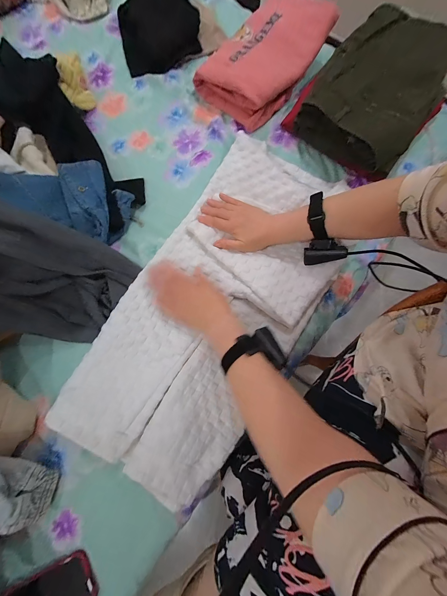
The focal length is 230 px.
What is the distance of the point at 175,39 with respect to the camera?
0.58 meters

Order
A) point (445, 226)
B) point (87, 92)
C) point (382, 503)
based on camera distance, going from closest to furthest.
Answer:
point (382, 503), point (445, 226), point (87, 92)

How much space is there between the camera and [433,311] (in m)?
0.37

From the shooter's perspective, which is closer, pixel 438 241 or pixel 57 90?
pixel 438 241

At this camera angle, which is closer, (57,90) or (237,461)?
(237,461)

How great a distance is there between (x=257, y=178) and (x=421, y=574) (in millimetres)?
551

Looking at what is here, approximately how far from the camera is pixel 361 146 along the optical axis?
473 mm

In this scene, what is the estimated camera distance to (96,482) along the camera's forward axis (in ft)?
1.33

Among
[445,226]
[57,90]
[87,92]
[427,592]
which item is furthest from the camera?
[87,92]

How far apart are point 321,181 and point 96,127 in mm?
558

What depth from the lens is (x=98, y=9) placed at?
2.100 feet

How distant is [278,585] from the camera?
23.0cm

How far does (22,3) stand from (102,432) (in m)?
1.15

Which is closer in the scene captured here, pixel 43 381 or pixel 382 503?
pixel 382 503

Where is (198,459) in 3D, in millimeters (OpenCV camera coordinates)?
(-42, 271, 391)

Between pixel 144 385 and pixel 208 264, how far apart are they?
0.26 m

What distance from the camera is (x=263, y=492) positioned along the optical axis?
32.0 cm

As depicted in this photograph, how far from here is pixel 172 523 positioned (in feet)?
1.31

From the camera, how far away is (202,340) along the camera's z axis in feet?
1.45

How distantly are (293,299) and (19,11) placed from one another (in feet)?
3.61

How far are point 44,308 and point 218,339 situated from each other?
311 mm

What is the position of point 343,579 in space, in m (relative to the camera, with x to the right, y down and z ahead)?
(0.084, 0.198, 0.164)

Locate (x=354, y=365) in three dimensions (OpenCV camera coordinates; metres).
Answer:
(0.201, 0.104, 0.359)
